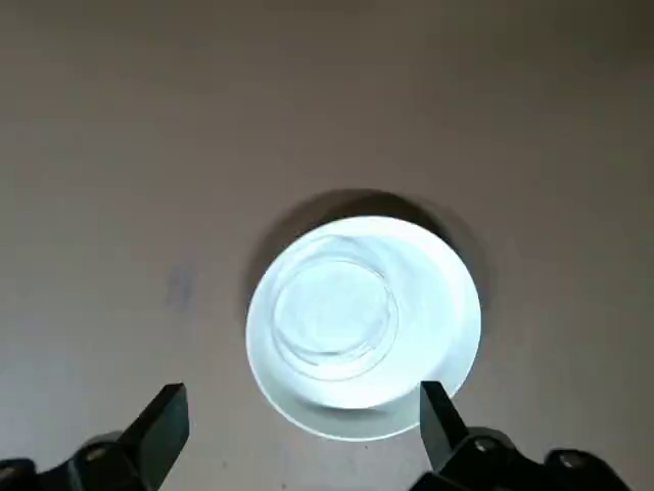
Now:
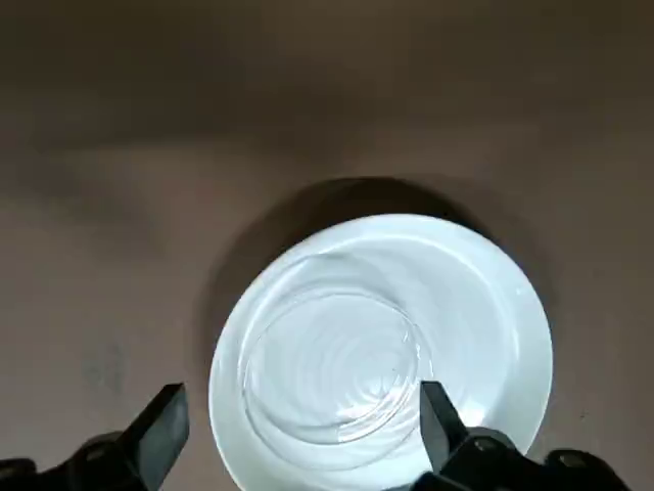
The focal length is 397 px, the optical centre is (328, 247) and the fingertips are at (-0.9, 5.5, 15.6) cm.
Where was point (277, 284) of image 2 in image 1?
[306, 249]
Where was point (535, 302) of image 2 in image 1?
[474, 294]
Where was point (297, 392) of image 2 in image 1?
[305, 327]
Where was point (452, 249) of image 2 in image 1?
[424, 248]
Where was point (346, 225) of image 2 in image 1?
[357, 219]
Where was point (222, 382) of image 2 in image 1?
[257, 310]
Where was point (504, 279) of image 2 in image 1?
[455, 276]
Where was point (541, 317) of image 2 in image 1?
[476, 304]
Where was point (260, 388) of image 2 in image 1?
[281, 320]
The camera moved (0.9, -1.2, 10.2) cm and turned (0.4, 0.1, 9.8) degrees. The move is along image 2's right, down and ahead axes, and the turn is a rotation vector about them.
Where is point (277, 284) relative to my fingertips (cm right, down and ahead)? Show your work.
Match in image 1: (306, 249)
Lens distortion: small
Without the rotation = (306, 249) rotated by (-0.4, -0.1, -9.8) degrees = (306, 256)
Parallax in x = 306 - 277 = 29 px
Pixels from centre = 306 - 328 = -22 px
Depth = (focal length · move right - pixels from centre · move ahead) / parallax = (397 · 0.9 - (-22) · 10.2) / 29 = (357.3 - (-224.4)) / 29 = 581.7 / 29 = 20.1 cm
Right of the camera = (x - centre x) · depth / focal length = (277 - 328) · 20.1 / 397 = -2.6 cm
Down from the camera = (y - centre y) · depth / focal length = (284 - 247) · 20.1 / 397 = 1.9 cm
From the fingertips = (right, down, depth) - fingertips = (-2.6, 1.9, 20.1) - (-0.9, 5.5, 15.6) = (-1.7, -3.6, 4.5) cm
Between the fingers? no
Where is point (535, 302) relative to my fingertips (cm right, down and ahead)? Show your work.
Match in image 1: (474, 294)
Lens distortion: small
Without the rotation = (474, 294) rotated by (-0.4, -0.1, -9.8) degrees = (479, 271)
Parallax in x = 479 - 535 = -56 px
Pixels from centre = 479 - 328 = 151 px
Depth = (focal length · move right - pixels from centre · move ahead) / parallax = (397 · 0.9 - 151 · 10.2) / (-56) = (357.3 - 1540.2) / (-56) = -1182.9 / (-56) = 21.1 cm
Right of the camera = (x - centre x) · depth / focal length = (535 - 328) · 21.1 / 397 = 11.0 cm
Down from the camera = (y - centre y) · depth / focal length = (302 - 247) · 21.1 / 397 = 2.9 cm
From the fingertips = (right, down, depth) - fingertips = (11.0, 2.9, 21.1) - (-0.9, 5.5, 15.6) = (11.9, -2.6, 5.5) cm
Between the fingers? no
